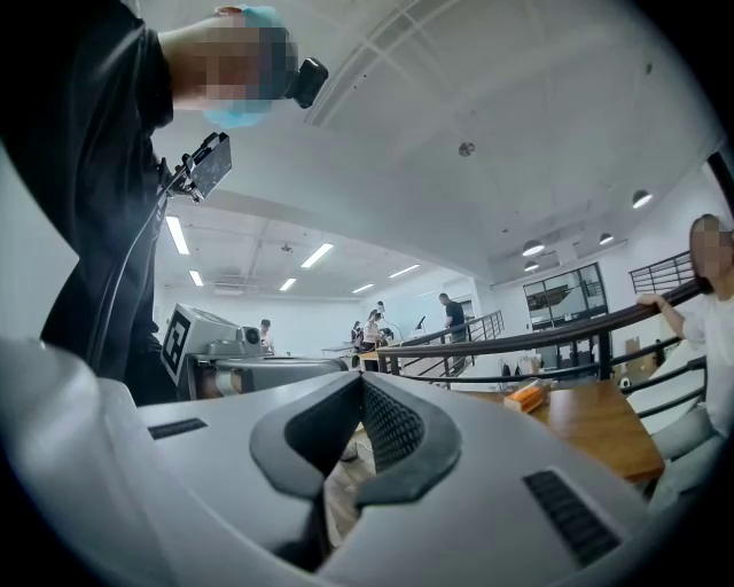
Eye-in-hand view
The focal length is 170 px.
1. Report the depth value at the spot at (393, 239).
around 206.1 cm
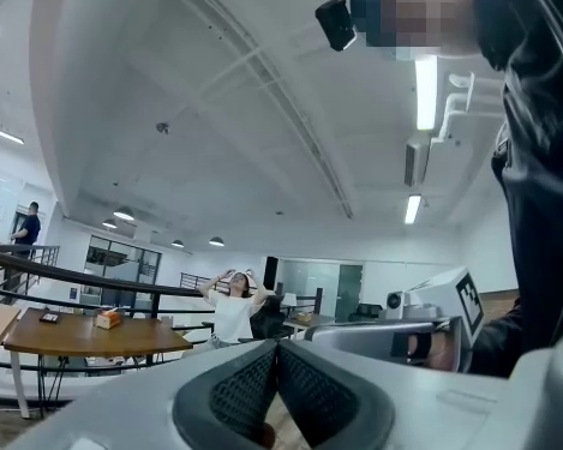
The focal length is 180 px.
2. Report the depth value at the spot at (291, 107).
around 236.8 cm
